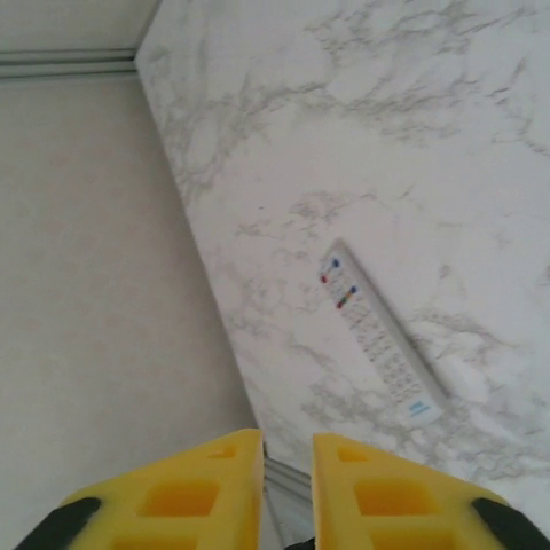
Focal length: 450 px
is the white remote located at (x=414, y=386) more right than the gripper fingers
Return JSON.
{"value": true}
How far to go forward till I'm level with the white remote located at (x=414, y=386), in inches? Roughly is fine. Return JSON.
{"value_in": 10}
